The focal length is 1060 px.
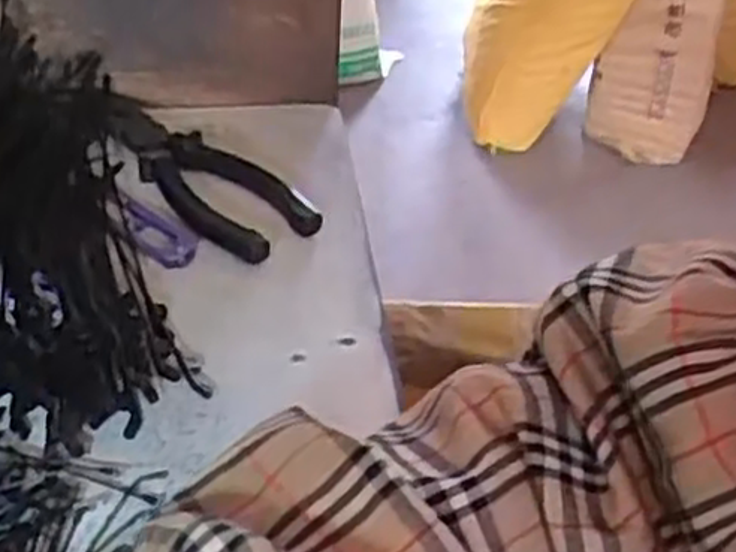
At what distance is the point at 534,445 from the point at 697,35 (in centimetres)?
175.8

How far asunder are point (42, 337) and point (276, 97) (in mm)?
254

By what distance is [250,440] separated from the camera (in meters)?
0.320

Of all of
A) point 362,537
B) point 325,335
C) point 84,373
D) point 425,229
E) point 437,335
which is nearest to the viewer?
point 362,537

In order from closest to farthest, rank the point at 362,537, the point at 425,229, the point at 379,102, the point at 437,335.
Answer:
the point at 362,537 → the point at 437,335 → the point at 425,229 → the point at 379,102

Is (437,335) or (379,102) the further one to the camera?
(379,102)

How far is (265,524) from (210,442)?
0.133 m

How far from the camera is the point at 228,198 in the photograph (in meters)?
0.546

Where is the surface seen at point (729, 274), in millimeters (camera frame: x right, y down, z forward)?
(108, 0, 314)

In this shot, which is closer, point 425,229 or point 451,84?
point 425,229

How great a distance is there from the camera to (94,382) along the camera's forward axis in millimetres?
426

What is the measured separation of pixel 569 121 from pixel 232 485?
1.948 metres

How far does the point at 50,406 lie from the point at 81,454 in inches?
1.06

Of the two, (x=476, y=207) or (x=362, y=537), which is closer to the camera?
(x=362, y=537)

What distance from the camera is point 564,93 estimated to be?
202.7 cm

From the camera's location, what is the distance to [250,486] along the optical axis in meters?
0.306

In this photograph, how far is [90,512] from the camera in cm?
38.5

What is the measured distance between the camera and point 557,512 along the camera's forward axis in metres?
0.306

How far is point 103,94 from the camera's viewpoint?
616 millimetres

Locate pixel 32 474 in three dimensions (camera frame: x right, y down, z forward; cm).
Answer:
(-12.7, 7.5, 40.0)

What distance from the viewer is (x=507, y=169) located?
214.3 cm

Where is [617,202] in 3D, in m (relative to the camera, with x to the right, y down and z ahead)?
(0.482, -0.142, 2.041)

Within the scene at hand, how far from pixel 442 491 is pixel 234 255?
236 millimetres
